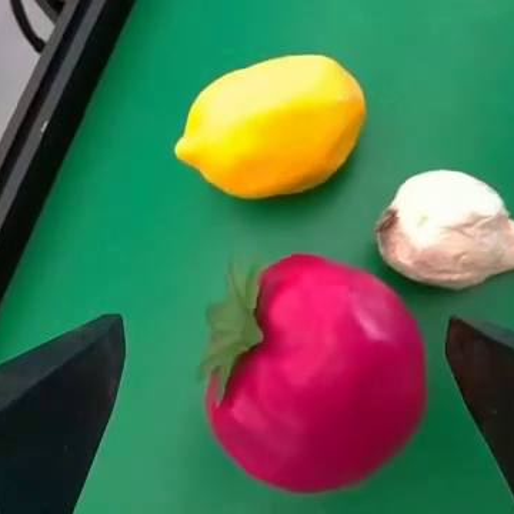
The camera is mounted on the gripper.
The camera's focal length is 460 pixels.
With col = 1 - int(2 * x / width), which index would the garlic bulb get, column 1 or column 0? column 0
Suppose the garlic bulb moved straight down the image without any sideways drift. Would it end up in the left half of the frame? no
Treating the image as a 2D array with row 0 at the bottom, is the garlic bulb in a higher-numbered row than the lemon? no
